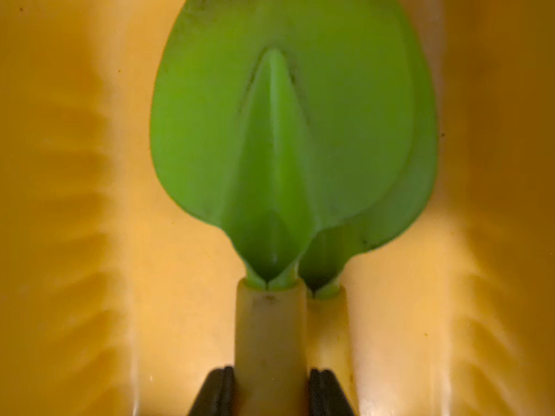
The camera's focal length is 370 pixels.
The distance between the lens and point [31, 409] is 5.1 in.
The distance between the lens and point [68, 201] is 5.5 in.
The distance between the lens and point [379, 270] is 5.7 in.
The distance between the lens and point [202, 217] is 3.5 in.
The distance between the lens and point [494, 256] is 5.0 in.
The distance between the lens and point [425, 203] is 4.4 in.
